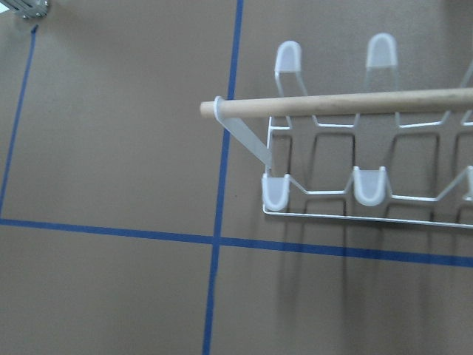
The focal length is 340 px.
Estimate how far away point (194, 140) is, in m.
0.465
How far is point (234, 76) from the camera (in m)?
0.465
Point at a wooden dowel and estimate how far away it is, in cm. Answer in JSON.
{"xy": [442, 100], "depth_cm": 20.6}
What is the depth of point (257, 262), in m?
0.402
